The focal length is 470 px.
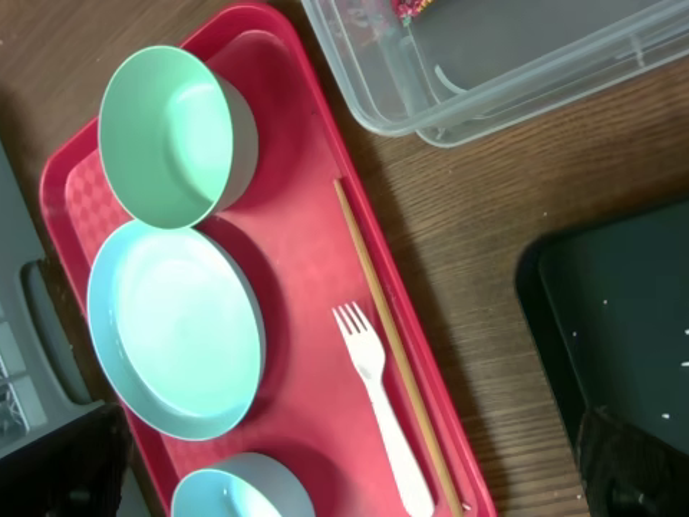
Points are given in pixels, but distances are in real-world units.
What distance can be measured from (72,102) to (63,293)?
18.1 centimetres

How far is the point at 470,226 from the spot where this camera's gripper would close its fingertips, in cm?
20.5

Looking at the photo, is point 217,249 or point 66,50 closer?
point 217,249

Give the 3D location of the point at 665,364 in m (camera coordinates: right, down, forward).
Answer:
(0.171, 0.056, 0.243)

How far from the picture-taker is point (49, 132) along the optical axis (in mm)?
433

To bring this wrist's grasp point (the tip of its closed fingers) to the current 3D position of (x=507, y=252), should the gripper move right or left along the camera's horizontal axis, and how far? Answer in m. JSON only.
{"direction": "right", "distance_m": 0.094}

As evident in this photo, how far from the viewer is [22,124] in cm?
44.9

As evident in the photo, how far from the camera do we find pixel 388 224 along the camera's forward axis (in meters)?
0.301

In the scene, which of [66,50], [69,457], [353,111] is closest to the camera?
[69,457]

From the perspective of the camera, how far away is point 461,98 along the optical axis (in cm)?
17.2

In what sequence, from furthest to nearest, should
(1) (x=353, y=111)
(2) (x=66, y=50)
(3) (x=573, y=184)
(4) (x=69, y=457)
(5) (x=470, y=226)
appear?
(2) (x=66, y=50), (5) (x=470, y=226), (3) (x=573, y=184), (1) (x=353, y=111), (4) (x=69, y=457)

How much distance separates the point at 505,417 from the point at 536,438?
21 mm

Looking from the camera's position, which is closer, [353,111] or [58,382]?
[353,111]

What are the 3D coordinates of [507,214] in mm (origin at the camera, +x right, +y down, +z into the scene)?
(95, -25, 268)

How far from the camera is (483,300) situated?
283mm

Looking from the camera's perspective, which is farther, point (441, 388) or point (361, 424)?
point (361, 424)

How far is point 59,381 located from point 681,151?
51.2 centimetres

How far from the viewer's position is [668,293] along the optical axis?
237mm

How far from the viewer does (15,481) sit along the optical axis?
65mm

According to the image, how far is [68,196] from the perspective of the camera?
43.0 centimetres

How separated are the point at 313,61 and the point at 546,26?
0.463 ft

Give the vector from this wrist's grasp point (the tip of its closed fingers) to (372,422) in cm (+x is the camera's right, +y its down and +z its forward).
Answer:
(1.8, 8.1, 23.2)

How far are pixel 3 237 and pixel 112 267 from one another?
0.130 meters

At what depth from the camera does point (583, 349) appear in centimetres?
25.9

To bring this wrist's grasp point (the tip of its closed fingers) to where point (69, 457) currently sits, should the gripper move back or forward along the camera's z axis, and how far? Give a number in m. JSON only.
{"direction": "back", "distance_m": 0.019}

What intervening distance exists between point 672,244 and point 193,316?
0.330 m

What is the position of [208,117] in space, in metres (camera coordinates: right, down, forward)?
(-0.099, -0.103, 0.341)
